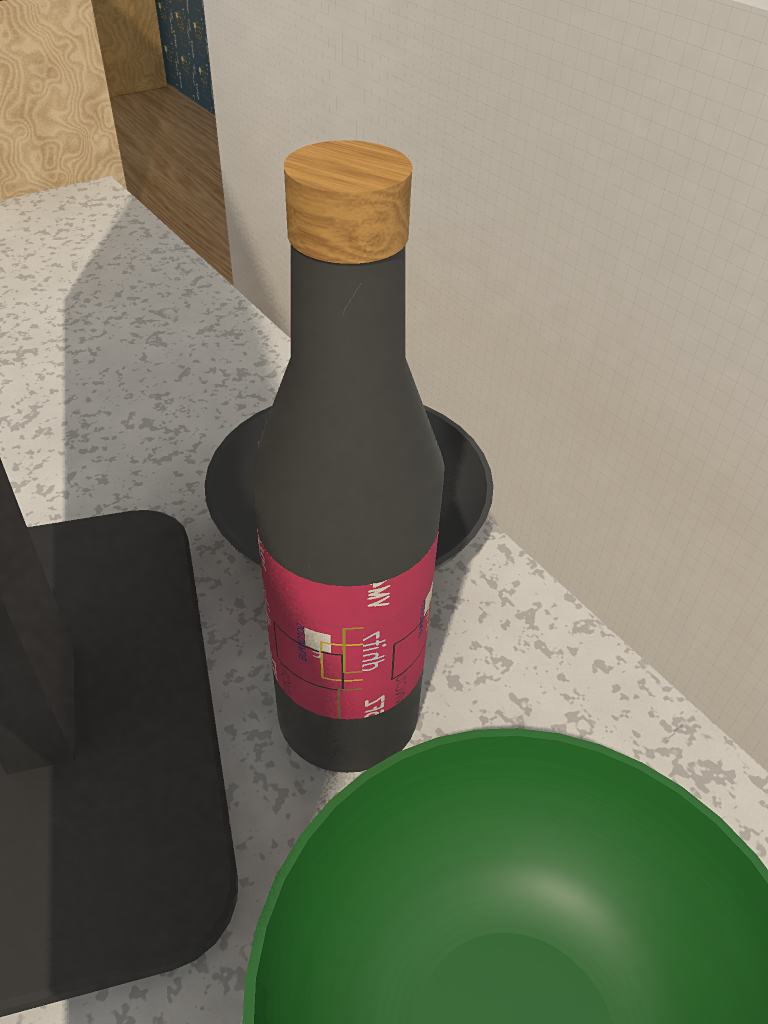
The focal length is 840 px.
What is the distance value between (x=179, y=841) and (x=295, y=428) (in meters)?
0.168

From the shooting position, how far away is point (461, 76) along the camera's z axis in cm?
49.2

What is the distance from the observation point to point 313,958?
0.862 feet

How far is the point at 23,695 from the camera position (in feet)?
0.954

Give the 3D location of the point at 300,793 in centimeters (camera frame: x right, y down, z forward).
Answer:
(-3.3, 11.1, 32.9)

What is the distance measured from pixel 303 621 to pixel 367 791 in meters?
0.061

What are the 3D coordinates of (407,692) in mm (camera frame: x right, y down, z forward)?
(9, 68, 314)

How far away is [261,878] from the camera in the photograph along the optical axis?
0.305m

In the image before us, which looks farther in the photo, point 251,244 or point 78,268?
point 251,244

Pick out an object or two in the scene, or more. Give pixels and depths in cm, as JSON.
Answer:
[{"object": "bottle", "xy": [347, 469], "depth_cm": 23.1}]

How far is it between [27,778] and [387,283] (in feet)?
0.782

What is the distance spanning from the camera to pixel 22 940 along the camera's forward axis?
27.9 cm

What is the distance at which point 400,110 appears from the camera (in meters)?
0.550

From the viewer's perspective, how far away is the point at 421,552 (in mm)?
261

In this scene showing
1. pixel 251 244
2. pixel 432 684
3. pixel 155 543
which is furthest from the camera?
pixel 251 244

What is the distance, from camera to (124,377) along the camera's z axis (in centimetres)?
52.1

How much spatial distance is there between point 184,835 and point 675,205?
1.170 ft

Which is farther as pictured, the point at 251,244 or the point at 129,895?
the point at 251,244
